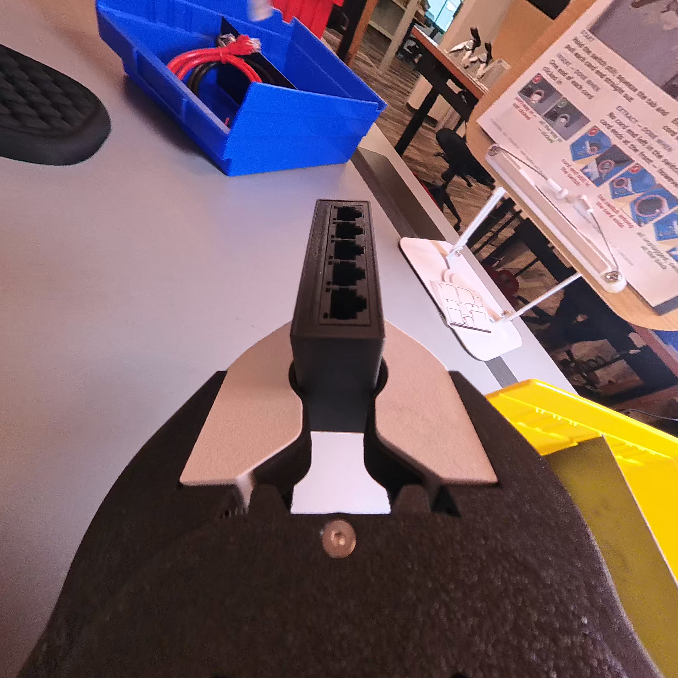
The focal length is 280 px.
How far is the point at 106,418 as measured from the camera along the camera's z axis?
16.7cm

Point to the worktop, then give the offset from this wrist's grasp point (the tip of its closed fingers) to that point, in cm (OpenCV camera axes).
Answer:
[147, 256], offset (-15.6, -5.9, 8.8)

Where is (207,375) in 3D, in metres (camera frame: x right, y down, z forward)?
(-0.095, 0.027, 0.206)

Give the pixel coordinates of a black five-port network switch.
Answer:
(341,286)

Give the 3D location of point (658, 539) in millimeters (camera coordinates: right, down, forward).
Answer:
(340, 213, 302)

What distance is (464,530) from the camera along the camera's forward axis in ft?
0.166

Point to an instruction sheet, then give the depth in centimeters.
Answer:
(605, 128), 28.6 centimeters

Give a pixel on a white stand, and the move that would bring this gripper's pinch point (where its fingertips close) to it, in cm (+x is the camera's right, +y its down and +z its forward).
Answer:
(477, 293), offset (22.0, -6.4, 30.8)

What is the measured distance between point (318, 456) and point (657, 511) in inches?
15.21

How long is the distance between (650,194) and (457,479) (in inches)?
14.90

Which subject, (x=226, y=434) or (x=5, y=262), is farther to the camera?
(x=5, y=262)

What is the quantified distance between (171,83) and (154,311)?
24.6 centimetres

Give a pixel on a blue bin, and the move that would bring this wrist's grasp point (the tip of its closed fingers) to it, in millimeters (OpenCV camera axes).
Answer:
(293, 121), offset (-52, -245, 187)

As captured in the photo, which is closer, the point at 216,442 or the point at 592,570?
the point at 592,570

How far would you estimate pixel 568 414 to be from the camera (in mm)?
246

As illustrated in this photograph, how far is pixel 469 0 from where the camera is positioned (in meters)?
3.535

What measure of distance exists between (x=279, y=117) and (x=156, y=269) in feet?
0.718

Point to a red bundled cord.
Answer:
(220, 58)

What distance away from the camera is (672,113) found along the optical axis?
260 millimetres

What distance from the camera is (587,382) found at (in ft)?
7.207

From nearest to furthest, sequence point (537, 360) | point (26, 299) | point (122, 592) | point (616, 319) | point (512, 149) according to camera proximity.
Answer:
point (122, 592), point (26, 299), point (512, 149), point (537, 360), point (616, 319)

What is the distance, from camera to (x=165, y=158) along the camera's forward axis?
30.2 cm

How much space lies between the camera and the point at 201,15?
14.29 inches
